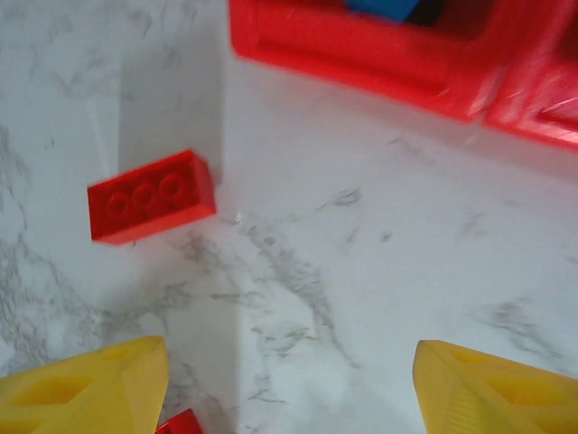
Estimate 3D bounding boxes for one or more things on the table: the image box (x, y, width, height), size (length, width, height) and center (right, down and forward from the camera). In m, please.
1. red toy brick: [88, 150, 128, 95], [0.066, 0.033, 0.023], [-0.070, -0.008, 0.190] m

